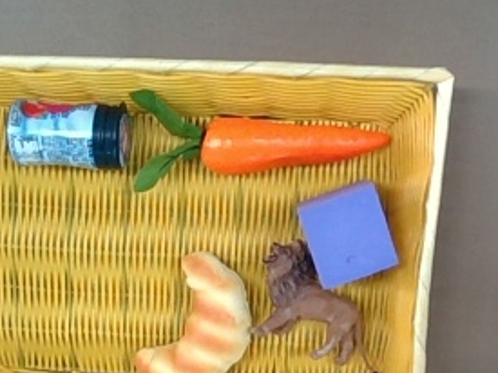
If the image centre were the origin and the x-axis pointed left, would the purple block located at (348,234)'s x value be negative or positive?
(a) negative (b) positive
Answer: (a)
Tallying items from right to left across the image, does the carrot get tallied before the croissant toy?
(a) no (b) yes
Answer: (b)
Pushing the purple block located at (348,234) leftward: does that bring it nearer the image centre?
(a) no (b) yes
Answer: (b)
